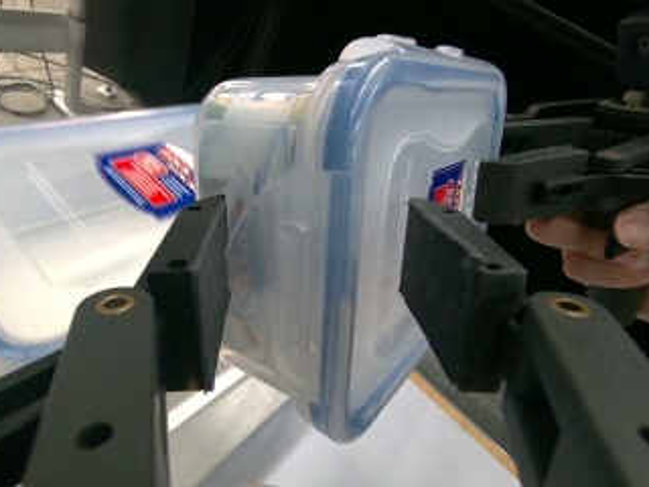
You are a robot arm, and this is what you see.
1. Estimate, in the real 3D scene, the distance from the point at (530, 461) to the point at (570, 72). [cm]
112.5cm
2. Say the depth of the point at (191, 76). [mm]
Maybe 1603mm.
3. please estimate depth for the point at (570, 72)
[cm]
About 99.4cm.
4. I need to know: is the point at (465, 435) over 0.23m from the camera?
yes
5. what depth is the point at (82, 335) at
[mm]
Depth: 65mm.
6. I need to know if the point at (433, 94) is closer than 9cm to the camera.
no
